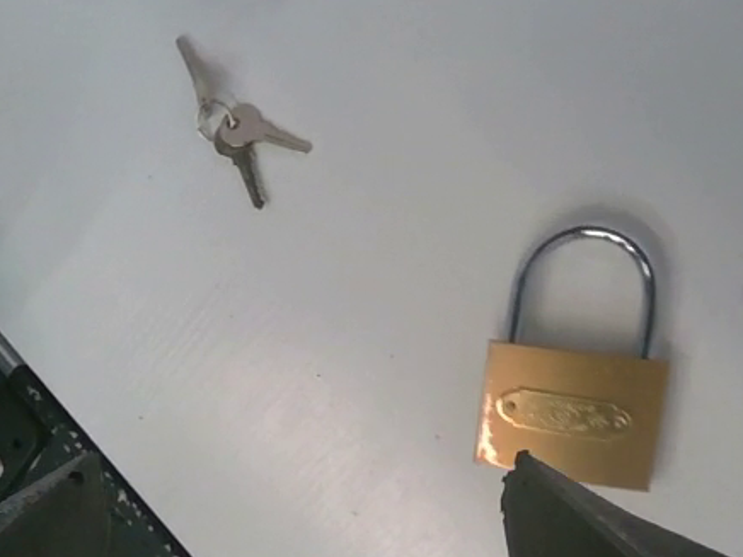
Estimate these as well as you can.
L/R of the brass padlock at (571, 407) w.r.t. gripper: right
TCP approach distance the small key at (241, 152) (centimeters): 21
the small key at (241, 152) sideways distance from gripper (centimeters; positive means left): 3
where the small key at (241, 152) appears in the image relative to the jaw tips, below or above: above
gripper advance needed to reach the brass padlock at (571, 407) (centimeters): 9
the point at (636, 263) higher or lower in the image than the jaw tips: higher
